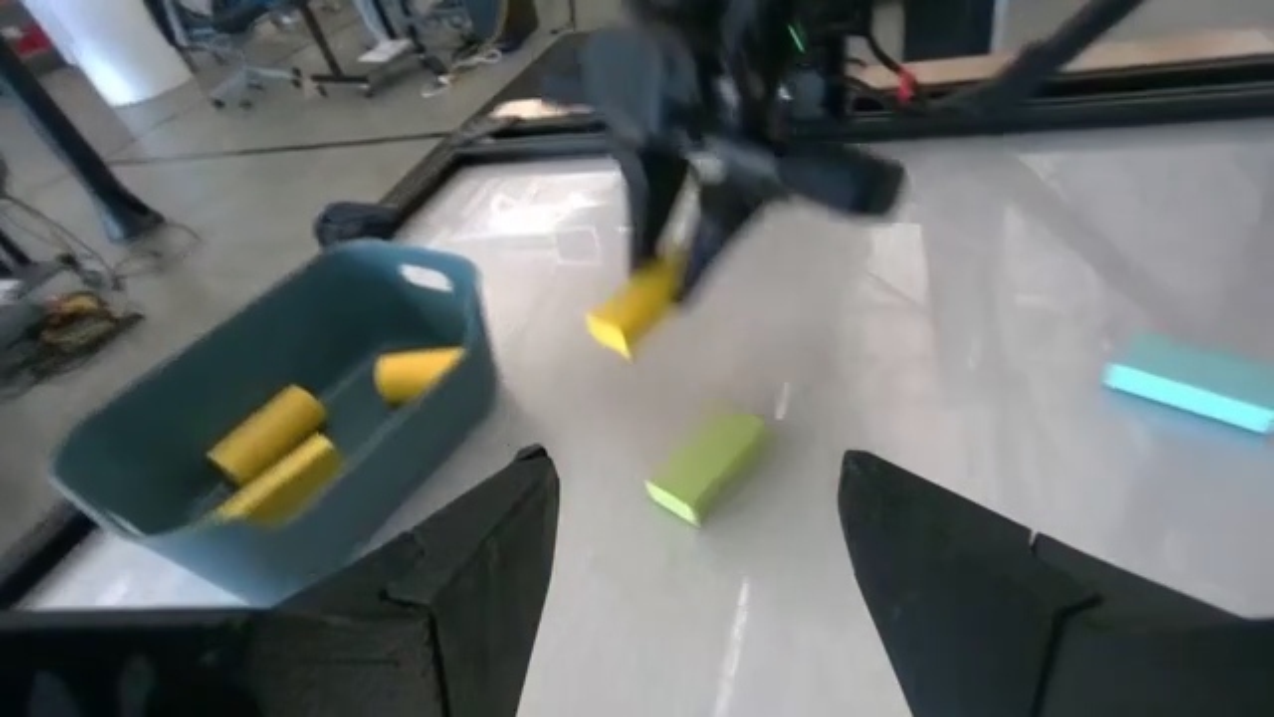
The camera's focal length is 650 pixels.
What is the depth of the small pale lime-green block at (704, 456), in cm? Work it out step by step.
Physical span: about 2.8 cm
Edge pixels: (688, 443), (731, 478)
Apparent span = sqrt((731 - 688)^2 + (478 - 443)^2) = 55 px
Distance = focal length * physical span / apparent span = 650 * 2.8 / 55 = 33.1 cm
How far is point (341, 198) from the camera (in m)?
3.00
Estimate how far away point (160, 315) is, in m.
2.50
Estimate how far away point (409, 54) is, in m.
4.25
